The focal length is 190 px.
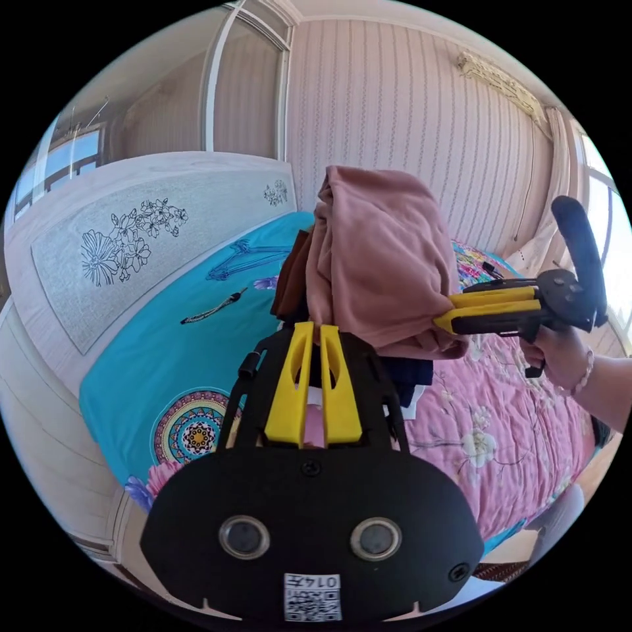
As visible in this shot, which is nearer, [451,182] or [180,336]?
[180,336]

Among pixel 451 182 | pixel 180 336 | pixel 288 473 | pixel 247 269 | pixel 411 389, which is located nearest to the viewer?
pixel 288 473

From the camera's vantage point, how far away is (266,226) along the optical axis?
1.014 m

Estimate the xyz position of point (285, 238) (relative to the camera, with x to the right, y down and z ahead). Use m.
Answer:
(-0.170, -0.448, 0.910)

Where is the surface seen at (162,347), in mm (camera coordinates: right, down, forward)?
(-366, 55, 343)

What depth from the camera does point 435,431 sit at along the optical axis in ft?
0.797

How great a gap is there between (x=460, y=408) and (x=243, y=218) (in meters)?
1.110

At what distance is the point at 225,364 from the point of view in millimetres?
343

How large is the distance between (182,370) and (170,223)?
19.32 inches

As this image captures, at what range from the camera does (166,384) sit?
28.6 cm

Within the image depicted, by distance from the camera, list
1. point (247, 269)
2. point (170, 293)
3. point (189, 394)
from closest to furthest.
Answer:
point (189, 394), point (170, 293), point (247, 269)

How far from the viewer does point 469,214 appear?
3.807 ft

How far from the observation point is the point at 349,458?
0.159 feet

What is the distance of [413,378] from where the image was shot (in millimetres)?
223

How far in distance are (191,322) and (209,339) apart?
0.299 feet

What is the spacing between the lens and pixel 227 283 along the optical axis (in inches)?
22.24

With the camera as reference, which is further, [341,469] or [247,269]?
[247,269]

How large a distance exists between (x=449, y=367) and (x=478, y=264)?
1076 mm

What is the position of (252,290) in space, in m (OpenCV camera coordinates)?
(-0.199, -0.101, 0.541)

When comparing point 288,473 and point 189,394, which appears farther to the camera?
point 189,394

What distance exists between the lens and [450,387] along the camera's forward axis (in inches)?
12.10

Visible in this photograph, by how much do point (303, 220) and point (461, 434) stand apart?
138.9cm

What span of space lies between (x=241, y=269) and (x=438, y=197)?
5.471ft
